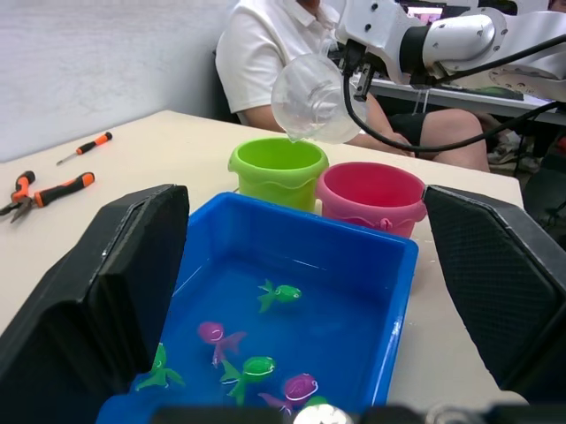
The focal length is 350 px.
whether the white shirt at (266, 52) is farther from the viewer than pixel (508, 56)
Yep.
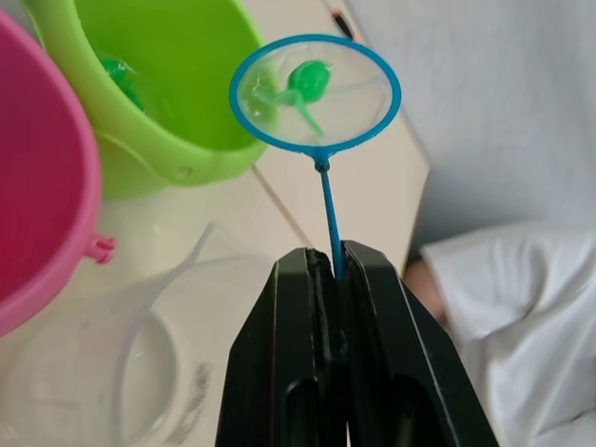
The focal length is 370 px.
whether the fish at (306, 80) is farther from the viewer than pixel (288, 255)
Yep.
